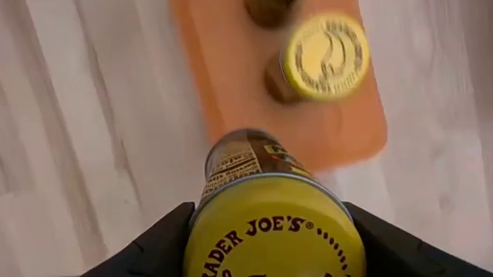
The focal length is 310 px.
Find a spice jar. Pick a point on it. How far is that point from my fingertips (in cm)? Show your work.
Where the fingertips would meet: at (268, 212), depth ≈ 10.9 cm
Spice jar: at (316, 71), depth ≈ 17.7 cm
Ahead = object depth - fingertip depth = 17.7 - 10.9 = 6.8 cm
Right of the fingertips ≈ 3.4 cm
Down from the fingertips ≈ -6.9 cm
Total distance = sqrt(ahead^2 + right^2 + down^2) = sqrt(6.8^2 + 3.4^2 + (-6.9)^2) = 10.3 cm
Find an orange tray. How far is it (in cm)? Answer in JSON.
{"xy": [333, 134], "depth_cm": 29.3}
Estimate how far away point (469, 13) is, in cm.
27.8
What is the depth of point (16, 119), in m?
0.289
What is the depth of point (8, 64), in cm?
28.2
